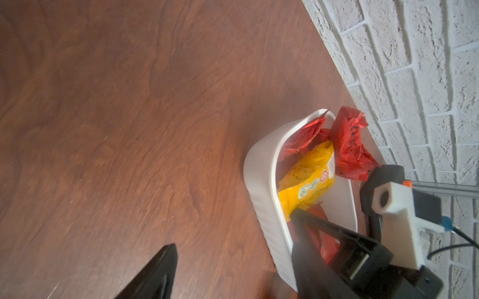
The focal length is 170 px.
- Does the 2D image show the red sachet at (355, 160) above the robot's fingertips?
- yes
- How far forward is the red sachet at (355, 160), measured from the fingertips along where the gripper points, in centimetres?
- 13.4 centimetres
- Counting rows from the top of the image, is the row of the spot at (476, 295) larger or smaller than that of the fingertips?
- larger
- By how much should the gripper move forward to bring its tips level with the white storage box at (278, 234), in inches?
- 3.1 inches
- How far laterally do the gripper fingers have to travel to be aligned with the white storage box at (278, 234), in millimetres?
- right 51 millimetres
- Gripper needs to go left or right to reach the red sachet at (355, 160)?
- right
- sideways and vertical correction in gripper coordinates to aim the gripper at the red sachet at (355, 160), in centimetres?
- right 16.0 centimetres / down 2.4 centimetres
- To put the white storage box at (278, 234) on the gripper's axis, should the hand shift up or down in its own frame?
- down
